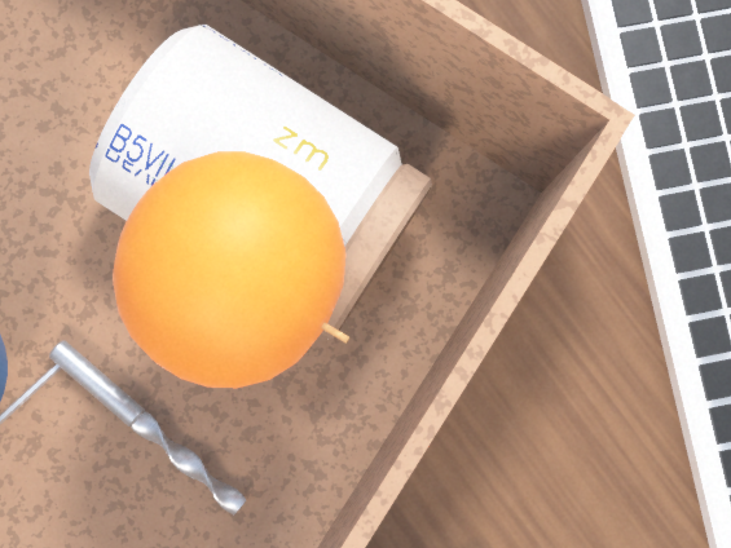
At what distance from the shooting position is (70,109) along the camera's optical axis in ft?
1.927

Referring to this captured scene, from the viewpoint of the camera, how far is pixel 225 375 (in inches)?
17.58

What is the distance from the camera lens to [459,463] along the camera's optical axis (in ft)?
1.898

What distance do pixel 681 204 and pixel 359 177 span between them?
16.2 cm

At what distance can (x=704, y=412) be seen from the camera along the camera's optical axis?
57.7 cm

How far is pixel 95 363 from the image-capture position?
1.870ft

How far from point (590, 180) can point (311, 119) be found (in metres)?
0.111

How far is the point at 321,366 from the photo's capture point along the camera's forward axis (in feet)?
1.895

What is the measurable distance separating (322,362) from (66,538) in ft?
0.430

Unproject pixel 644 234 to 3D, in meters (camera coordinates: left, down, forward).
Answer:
(-0.123, -0.017, 0.589)

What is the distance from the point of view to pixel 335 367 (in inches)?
22.76

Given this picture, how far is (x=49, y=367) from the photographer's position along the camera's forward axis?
1.864ft

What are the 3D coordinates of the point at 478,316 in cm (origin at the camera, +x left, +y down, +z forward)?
(-4.3, 1.6, 50.6)

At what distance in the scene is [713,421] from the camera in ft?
1.881

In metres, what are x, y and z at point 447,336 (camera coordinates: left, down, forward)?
(-0.036, 0.027, 0.584)

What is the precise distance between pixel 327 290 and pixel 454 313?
0.483 ft
